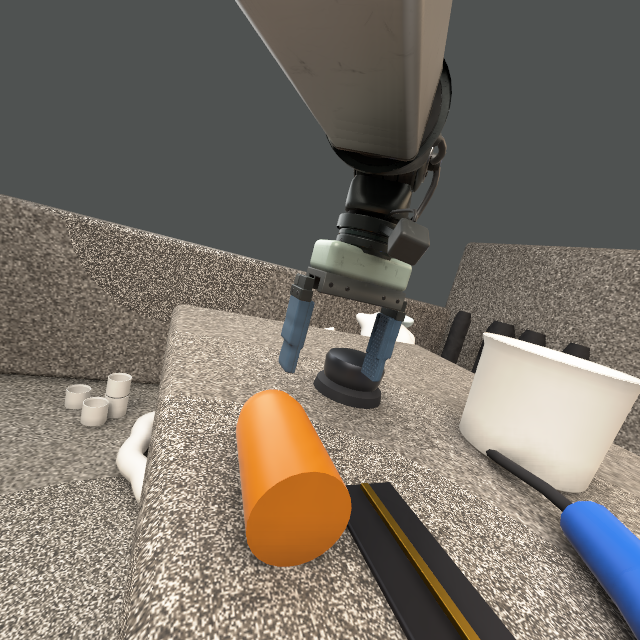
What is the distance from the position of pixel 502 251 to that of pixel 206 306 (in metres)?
2.179

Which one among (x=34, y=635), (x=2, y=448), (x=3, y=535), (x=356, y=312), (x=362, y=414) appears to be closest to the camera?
(x=362, y=414)

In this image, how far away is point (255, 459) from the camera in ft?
0.703

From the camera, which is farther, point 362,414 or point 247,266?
point 247,266

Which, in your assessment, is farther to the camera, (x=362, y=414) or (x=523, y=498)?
(x=362, y=414)

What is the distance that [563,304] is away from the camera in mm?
1936

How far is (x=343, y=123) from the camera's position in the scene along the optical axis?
0.171 m

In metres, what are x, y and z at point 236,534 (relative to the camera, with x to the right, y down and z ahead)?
(-0.057, 0.146, 0.211)

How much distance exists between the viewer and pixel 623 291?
1688 mm

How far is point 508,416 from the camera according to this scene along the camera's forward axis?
15.50 inches

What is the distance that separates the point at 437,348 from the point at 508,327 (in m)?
0.697

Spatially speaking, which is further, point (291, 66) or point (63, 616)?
point (63, 616)

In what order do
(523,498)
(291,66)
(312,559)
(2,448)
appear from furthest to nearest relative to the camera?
(2,448) → (523,498) → (312,559) → (291,66)

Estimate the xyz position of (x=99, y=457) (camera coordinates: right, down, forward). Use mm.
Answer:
(-892, 556, 1256)

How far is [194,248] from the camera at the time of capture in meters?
1.796

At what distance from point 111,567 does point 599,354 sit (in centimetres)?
237.1

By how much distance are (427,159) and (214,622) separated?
0.356 metres

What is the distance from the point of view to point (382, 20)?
0.088m

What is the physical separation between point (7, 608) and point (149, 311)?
1.303m

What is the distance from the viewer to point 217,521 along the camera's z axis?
21.7cm

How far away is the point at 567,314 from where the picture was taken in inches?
75.09

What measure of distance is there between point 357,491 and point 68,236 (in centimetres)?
191.0

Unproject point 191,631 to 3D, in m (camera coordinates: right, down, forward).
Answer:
(-0.064, 0.154, 0.154)
